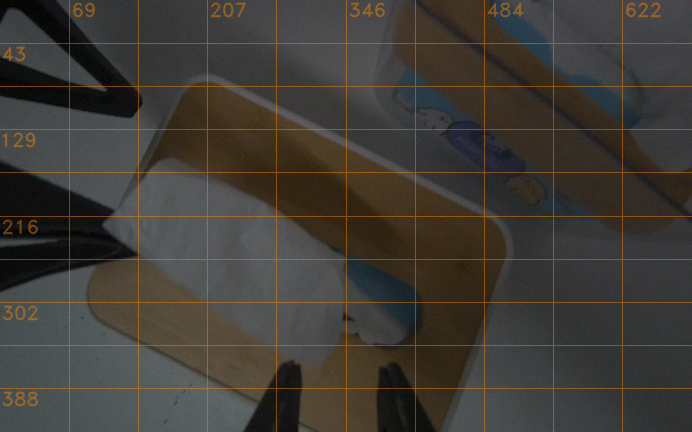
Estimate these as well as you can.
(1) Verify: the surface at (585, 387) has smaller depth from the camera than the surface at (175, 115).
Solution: no
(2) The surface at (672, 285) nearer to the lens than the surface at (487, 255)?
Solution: no
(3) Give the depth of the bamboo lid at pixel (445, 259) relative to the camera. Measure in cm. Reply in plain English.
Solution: The camera is 15.7 cm from the bamboo lid at pixel (445, 259).
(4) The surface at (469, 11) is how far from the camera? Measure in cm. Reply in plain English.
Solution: Close to 16.2 cm.
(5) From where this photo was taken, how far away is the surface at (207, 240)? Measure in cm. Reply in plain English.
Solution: The depth is 10.0 cm.
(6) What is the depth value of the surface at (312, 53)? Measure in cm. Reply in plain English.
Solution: 23.0 cm from the camera.
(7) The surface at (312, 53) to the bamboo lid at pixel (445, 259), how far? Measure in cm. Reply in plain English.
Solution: I get 16.4 cm.
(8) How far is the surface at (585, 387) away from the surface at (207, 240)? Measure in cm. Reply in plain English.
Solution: About 26.8 cm, straight-line.
